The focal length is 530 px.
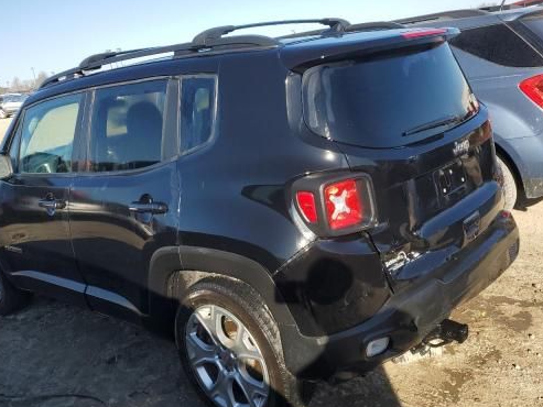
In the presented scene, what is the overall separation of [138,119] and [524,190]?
3320 mm

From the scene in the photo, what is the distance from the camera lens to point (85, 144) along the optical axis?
10.3ft

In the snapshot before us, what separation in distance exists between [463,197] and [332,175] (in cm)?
89

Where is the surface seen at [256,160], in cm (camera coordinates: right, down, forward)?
(-7, -19, 231)

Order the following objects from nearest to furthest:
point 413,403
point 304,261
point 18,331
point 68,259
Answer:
point 304,261, point 413,403, point 68,259, point 18,331

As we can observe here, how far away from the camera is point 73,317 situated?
165 inches

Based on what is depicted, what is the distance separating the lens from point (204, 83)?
2576 mm

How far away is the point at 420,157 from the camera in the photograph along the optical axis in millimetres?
2359

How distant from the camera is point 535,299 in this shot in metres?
3.65

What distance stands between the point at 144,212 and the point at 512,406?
2.08m

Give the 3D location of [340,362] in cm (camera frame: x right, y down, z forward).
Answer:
(29, 67, 225)

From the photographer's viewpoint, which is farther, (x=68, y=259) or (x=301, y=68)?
(x=68, y=259)

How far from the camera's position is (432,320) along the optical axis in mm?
2345

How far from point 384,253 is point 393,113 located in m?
0.64

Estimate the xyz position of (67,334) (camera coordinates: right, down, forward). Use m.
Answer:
(-1.53, 0.99, 3.91)

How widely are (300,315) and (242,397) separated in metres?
0.70

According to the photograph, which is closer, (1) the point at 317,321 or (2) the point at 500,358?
(1) the point at 317,321

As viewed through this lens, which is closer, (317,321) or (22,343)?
(317,321)

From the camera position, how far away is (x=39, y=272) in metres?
3.70

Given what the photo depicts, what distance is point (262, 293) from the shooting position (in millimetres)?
2329

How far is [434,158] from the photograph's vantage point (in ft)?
8.00

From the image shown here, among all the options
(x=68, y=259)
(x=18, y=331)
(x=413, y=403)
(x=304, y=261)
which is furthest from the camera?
(x=18, y=331)

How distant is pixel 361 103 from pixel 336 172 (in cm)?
37
